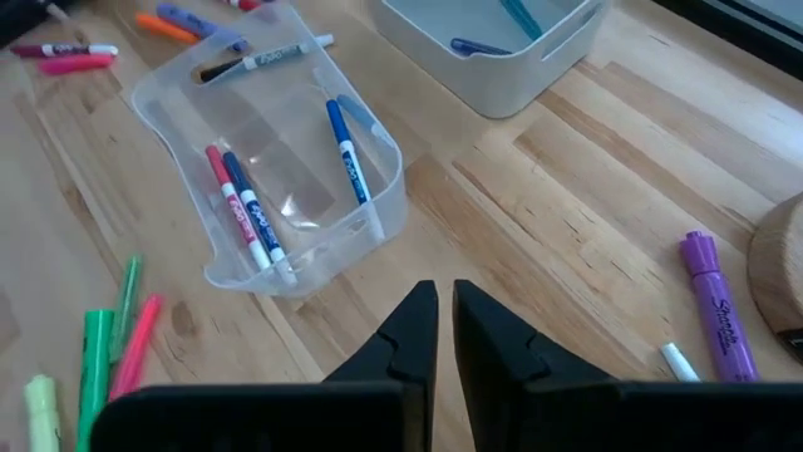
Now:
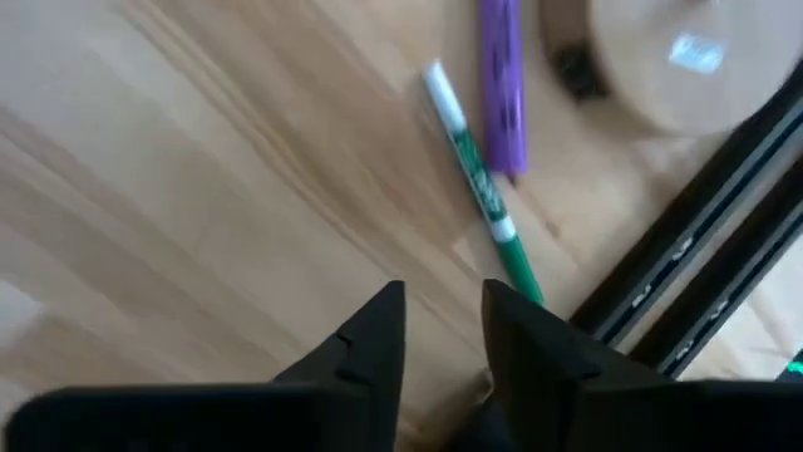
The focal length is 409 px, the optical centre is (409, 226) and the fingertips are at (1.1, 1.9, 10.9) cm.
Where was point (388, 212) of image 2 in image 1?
out of view
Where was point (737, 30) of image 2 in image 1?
out of view
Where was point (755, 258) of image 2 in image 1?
out of view
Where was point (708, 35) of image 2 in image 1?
out of view
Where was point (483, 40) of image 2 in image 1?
[708, 325]
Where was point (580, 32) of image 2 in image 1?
[799, 321]
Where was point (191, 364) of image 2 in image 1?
out of view
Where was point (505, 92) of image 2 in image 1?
[736, 363]
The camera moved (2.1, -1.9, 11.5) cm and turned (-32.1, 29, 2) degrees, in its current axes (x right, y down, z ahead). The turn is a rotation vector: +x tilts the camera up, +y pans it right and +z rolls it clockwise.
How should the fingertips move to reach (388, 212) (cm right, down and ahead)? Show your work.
In image 1: out of view, so can't triangulate
Depth ~ 19.6 cm
Right of the camera = (x - centre x) * depth / focal length = (388 - 409) * 19.6 / 409 = -1.0 cm
Down from the camera = (y - centre y) * depth / focal length = (212 - 226) * 19.6 / 409 = -0.7 cm
From the fingertips = (right, down, depth) - fingertips = (-1.0, -0.7, 19.6) - (1.1, 1.9, 10.9) = (-2.1, -2.6, 8.7) cm
If I closed now, would that point be between the fingertips? no
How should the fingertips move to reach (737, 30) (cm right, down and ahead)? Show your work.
In image 1: out of view, so can't triangulate
Depth ~ 19.9 cm
Right of the camera ~ 16.1 cm
Down from the camera ~ -9.6 cm
From the fingertips = (right, down, depth) - fingertips = (16.1, -9.6, 19.9) - (1.1, 1.9, 10.9) = (15.0, -11.5, 9.0) cm
If I closed now, would that point be between the fingertips? no
